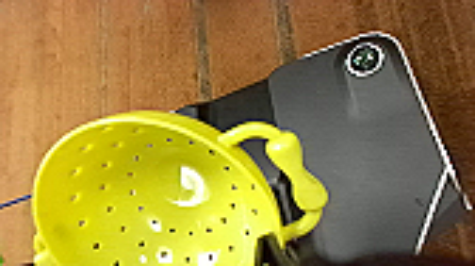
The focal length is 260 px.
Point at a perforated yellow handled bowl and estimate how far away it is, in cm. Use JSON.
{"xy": [117, 205], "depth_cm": 16.2}
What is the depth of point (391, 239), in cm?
38.3
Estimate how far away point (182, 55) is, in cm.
99.8
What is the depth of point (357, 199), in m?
0.421
